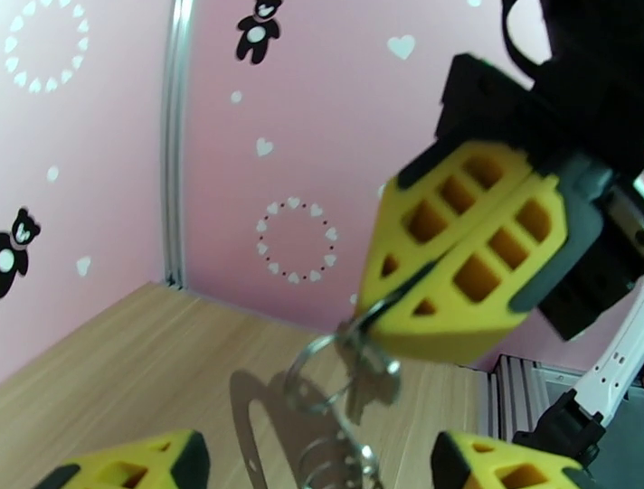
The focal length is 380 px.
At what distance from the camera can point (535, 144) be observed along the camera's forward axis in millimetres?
101

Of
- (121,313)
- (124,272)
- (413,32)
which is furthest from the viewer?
(124,272)

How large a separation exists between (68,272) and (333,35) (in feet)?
2.060

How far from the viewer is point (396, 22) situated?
552mm

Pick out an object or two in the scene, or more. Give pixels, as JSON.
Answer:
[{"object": "small dark grey key", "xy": [367, 399]}, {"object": "keyring", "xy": [332, 384]}]

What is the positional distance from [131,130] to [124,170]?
0.264ft

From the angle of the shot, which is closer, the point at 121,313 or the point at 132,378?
the point at 132,378

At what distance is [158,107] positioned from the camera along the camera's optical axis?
0.706 meters

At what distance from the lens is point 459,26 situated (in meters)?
0.517

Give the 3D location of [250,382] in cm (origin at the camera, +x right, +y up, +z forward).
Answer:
(-10.4, -20.2, 52.6)

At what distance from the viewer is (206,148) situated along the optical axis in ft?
2.437

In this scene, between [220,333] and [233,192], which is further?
[233,192]

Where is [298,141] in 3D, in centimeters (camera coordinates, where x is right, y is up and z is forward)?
(-4.3, 18.8, 67.8)

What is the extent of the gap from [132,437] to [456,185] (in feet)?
1.570

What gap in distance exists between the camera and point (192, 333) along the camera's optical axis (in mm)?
626

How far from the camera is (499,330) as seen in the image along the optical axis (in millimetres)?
83

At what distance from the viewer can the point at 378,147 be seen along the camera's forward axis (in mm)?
634

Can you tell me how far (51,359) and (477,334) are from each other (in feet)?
2.157
